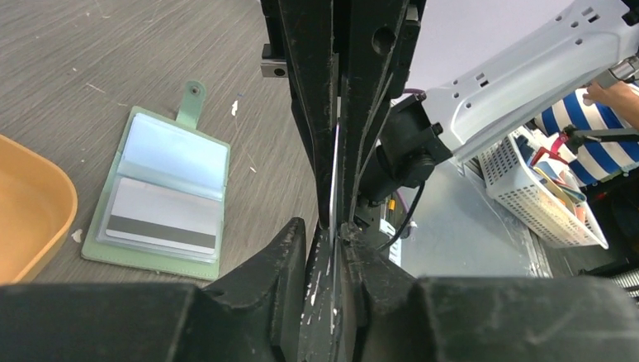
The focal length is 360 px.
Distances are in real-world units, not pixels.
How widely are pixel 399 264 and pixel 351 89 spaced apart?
38.0cm

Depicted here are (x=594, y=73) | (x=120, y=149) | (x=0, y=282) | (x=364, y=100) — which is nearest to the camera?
(x=364, y=100)

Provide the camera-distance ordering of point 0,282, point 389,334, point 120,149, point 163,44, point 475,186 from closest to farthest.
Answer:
point 389,334
point 0,282
point 120,149
point 163,44
point 475,186

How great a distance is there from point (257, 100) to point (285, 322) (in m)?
0.430

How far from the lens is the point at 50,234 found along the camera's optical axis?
0.832 feet

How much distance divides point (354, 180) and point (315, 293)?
0.821ft

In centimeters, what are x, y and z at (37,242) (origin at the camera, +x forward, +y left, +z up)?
(24.9, 19.6, -4.3)

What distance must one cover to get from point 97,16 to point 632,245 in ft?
12.741

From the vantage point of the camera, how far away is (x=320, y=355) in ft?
1.096

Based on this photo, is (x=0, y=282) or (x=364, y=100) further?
(x=0, y=282)

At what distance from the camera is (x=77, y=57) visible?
346 mm

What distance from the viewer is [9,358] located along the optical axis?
0.100 feet

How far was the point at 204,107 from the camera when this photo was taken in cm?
41.2

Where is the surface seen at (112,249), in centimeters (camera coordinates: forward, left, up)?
(27.0, 15.6, -5.1)

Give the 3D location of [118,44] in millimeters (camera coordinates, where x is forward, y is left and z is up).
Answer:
(385, 216, 147)

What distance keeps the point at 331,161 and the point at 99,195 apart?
0.234 meters

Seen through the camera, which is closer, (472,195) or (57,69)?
(57,69)

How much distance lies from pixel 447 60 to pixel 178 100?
0.505 meters

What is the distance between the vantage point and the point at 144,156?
0.321 meters

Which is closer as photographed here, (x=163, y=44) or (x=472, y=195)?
(x=163, y=44)

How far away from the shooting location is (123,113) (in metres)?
0.344

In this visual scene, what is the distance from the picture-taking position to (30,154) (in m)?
0.235

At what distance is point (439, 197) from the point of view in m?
0.644
